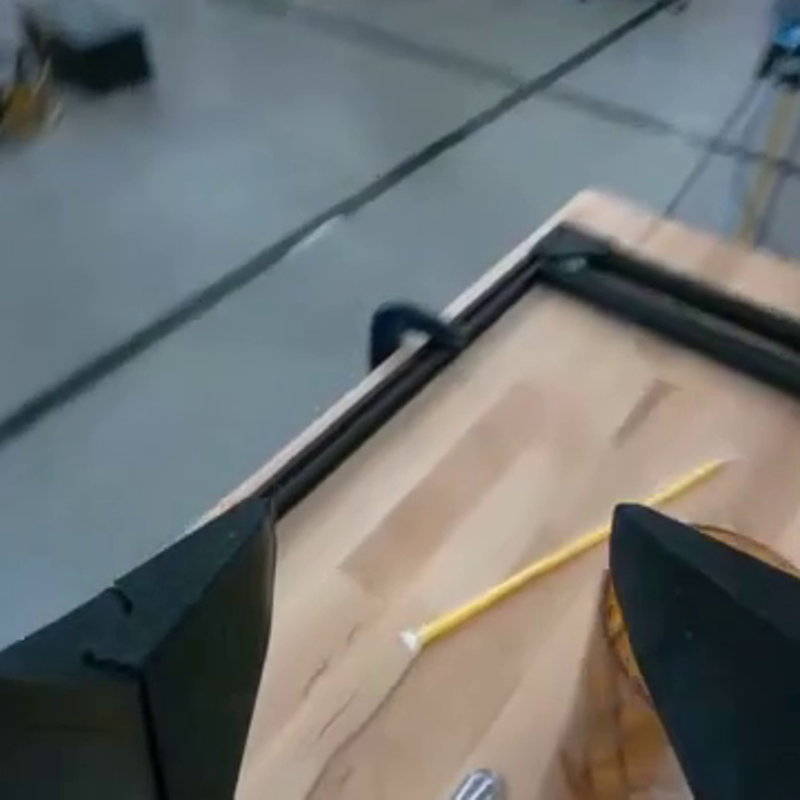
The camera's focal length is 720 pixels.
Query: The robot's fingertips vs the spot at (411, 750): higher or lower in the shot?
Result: Higher.
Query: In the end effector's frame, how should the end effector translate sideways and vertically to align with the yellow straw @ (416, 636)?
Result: 7mm right, then 217mm down.
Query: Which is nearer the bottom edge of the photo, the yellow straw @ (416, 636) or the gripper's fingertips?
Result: The yellow straw @ (416, 636).
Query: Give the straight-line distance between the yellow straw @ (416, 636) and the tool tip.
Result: Roughly 336mm.
